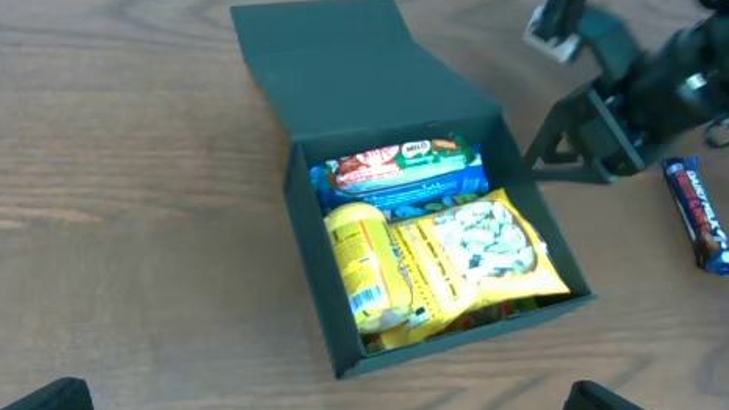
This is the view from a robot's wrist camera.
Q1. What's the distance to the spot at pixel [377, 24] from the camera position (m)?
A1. 0.597 m

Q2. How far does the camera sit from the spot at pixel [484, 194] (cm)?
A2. 45.4 cm

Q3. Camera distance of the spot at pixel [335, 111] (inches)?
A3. 17.4 in

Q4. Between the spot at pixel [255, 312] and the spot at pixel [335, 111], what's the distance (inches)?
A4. 7.2 in

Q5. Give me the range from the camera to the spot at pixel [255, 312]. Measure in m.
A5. 0.412 m

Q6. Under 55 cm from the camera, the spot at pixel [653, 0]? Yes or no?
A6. No

